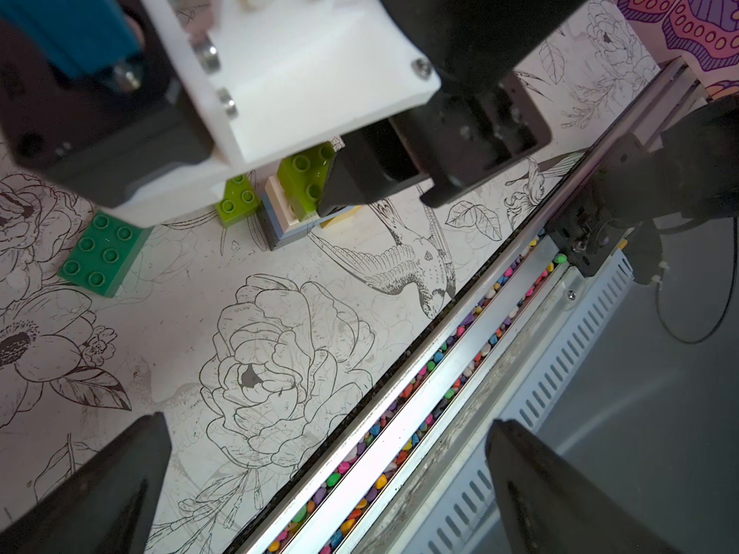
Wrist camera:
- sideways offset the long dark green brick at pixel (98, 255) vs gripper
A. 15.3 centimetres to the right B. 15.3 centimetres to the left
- B. 15.3 centimetres to the left
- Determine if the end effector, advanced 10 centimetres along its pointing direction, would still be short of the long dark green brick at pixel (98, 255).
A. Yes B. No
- A. Yes
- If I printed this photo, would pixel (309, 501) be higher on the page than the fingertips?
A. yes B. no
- B. no
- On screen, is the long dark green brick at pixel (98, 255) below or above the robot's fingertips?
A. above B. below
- A. above
